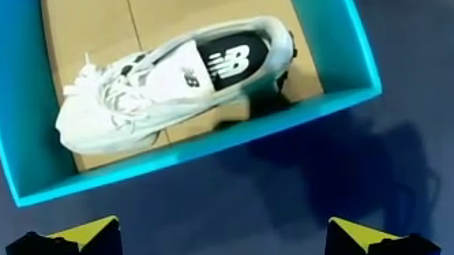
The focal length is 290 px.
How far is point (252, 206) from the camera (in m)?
0.366
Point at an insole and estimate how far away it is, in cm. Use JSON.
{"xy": [235, 56], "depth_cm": 31.3}
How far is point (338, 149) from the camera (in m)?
0.362
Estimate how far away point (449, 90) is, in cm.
35.5
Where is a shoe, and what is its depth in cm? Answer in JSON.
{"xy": [116, 107], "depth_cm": 27.6}
